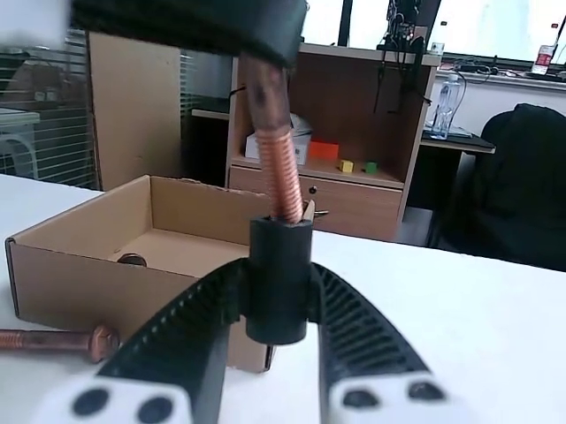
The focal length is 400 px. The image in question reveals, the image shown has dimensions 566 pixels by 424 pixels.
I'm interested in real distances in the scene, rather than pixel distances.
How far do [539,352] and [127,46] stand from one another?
4.001ft

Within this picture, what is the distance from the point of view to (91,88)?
39.40 inches

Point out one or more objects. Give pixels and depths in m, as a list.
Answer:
- sleeve [279, 253]: 0.118 m

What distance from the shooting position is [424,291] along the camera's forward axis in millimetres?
325

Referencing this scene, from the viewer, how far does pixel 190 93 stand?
5.329 feet

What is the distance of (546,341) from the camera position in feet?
0.91

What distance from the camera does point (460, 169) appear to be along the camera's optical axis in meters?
1.81

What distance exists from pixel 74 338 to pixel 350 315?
16.5 cm

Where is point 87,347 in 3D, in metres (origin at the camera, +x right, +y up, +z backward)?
(-0.102, -0.068, -0.202)

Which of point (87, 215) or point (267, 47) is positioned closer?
point (267, 47)

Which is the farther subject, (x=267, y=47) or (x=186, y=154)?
(x=186, y=154)

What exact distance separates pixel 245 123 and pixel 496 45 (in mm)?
1455

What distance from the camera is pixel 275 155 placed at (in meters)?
0.11

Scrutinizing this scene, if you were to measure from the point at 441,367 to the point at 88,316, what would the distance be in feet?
0.67

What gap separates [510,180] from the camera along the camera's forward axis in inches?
67.11

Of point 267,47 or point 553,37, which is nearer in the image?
point 267,47

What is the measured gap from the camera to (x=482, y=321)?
293 mm

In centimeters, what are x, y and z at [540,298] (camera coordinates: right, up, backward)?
(21.0, -7.2, -33.7)
